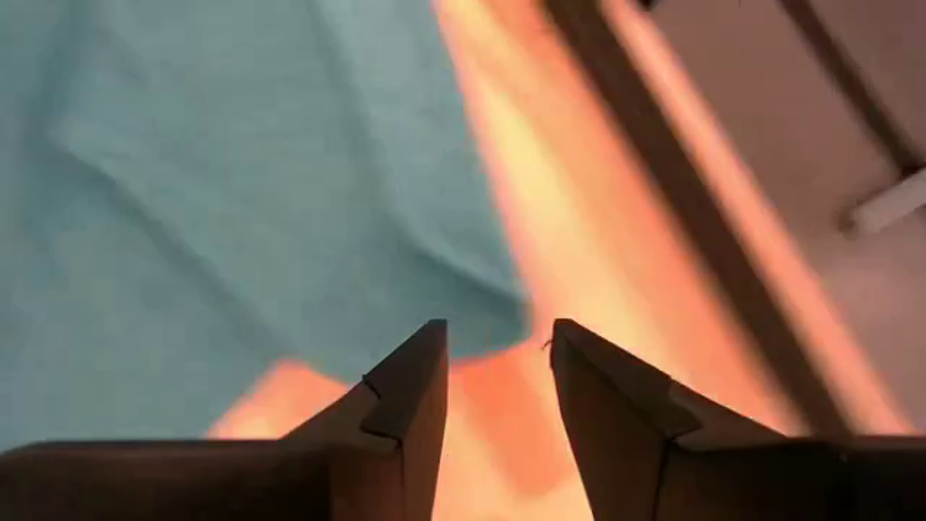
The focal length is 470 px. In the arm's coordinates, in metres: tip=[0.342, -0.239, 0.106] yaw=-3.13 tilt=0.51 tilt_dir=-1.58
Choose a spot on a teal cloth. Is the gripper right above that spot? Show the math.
Teal cloth: at (249, 219)
Going straight down, the gripper lands at: (478, 337)
Gap right in the picture ≈ -0.110 m
Gap up in the picture ≈ 0.056 m
Picture right, in the arm's axes = (cos(yaw), sin(yaw)) = (cos(-3.13), sin(-3.13)) = (-1.000, -0.012)
Picture up, in the arm's axes = (-sin(yaw), cos(yaw)) = (0.012, -1.000)
Move = gap right · picture right + gap up · picture up = -0.110 · (-1.000, -0.012) + 0.056 · (0.012, -1.000) = (0.111, -0.055) m
Goal = tip + move = (0.342, -0.239) + (0.111, -0.055) = (0.453, -0.294) m
Distance to move = √(0.111² + (-0.055)²) = 0.124 m
Lined up (within 0.02 m)? 0.124 ≥ 0.02, so no
